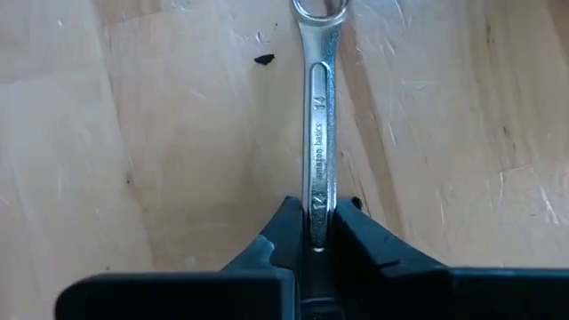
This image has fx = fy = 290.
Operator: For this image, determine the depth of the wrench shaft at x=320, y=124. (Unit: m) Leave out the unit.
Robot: 0.090
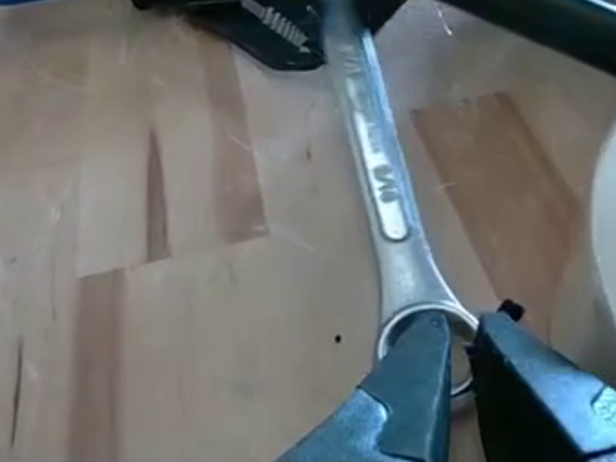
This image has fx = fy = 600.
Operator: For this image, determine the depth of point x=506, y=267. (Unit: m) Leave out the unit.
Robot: 0.109
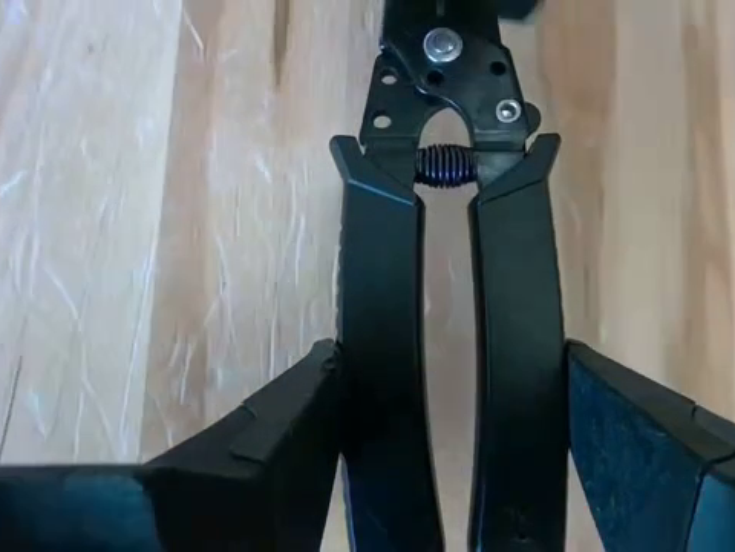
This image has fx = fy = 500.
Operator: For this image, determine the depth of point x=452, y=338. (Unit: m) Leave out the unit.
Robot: 0.135
